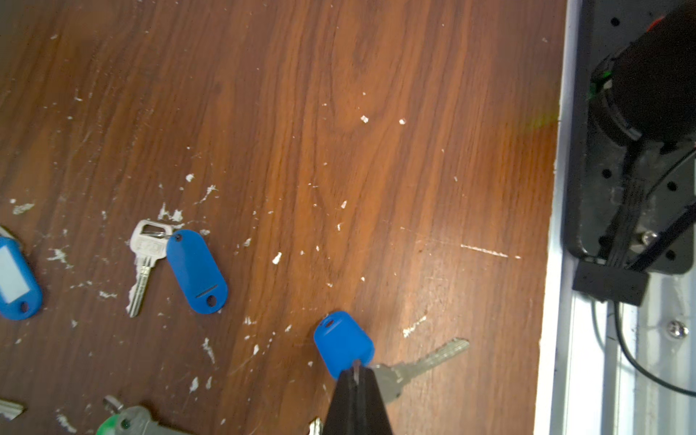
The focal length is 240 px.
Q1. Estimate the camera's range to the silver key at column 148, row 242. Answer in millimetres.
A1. 143 mm

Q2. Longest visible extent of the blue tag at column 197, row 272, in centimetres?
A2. 5.0 cm

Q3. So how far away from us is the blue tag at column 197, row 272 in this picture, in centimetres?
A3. 13.9 cm

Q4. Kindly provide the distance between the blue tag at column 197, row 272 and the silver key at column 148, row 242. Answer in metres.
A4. 0.035 m

